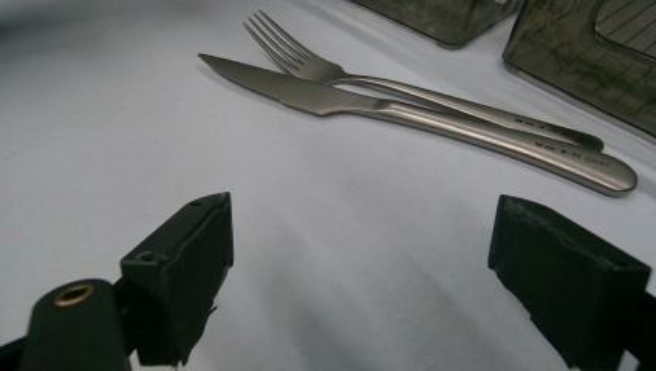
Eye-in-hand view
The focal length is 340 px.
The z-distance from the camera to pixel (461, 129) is 15.7 centimetres.
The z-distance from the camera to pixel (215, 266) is 7.7 centimetres.
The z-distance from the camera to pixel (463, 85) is 18.3 centimetres.
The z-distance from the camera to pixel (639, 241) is 12.2 centimetres.
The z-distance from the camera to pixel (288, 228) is 13.7 centimetres.
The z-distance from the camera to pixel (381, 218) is 13.6 centimetres.
